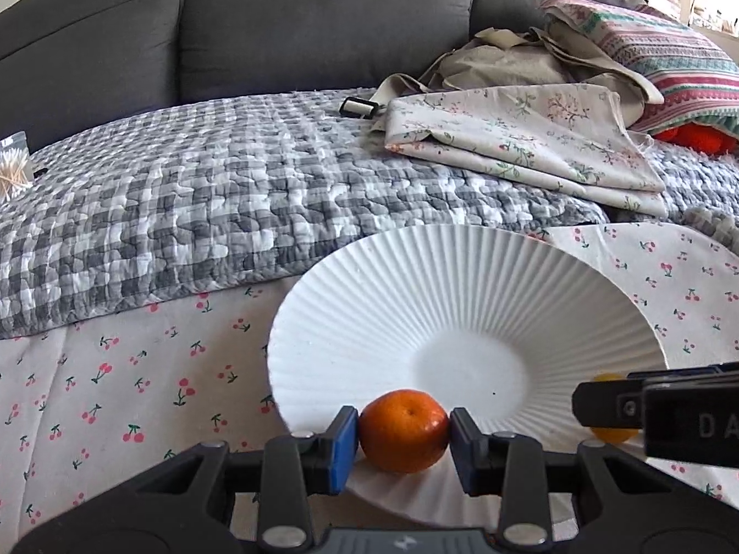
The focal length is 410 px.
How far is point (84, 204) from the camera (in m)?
0.27
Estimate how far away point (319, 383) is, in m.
0.20
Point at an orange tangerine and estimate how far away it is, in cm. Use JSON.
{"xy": [403, 437], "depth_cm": 13.6}
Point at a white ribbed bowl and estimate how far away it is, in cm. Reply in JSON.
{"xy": [464, 286], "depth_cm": 27.0}
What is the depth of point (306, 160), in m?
0.34
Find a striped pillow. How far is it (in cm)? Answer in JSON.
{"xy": [679, 55], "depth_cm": 43.2}
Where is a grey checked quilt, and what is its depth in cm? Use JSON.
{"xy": [162, 209], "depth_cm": 27.8}
